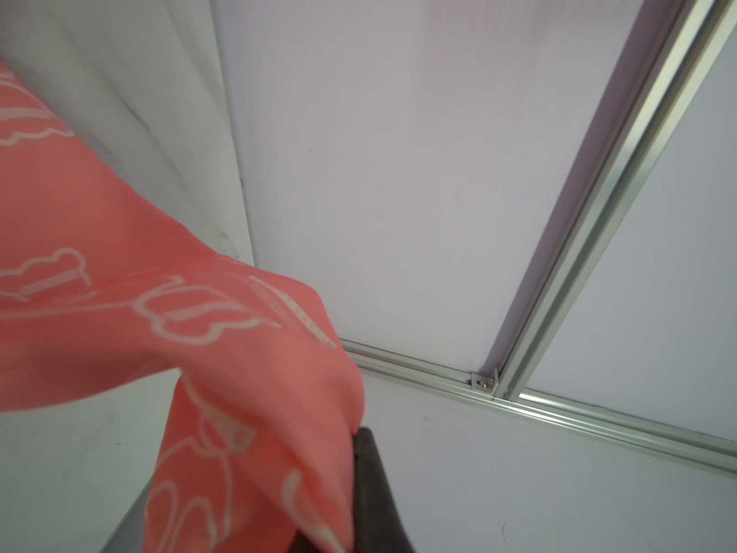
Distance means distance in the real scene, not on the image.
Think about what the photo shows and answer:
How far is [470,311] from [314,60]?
0.348m

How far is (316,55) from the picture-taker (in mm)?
314

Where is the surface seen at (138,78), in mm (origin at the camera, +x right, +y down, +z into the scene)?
(-174, -139, 219)

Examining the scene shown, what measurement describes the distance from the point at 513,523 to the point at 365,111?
0.482 m

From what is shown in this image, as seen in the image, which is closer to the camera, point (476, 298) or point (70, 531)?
point (70, 531)

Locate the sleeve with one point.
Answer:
(100, 215)

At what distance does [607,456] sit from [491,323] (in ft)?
0.793

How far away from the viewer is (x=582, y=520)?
40.3cm

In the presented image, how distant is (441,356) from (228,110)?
0.440m

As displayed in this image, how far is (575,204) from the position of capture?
334 millimetres

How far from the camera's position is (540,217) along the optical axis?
34.9 centimetres

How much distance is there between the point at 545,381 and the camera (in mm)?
480

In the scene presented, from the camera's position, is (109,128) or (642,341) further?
(642,341)

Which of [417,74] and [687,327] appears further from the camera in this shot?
[687,327]

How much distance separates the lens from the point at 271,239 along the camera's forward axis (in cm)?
46.6

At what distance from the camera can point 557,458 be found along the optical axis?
1.496ft

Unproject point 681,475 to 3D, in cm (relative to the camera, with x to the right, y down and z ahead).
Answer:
(42.6, 25.4, 45.8)

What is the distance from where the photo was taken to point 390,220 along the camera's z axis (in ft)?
1.307
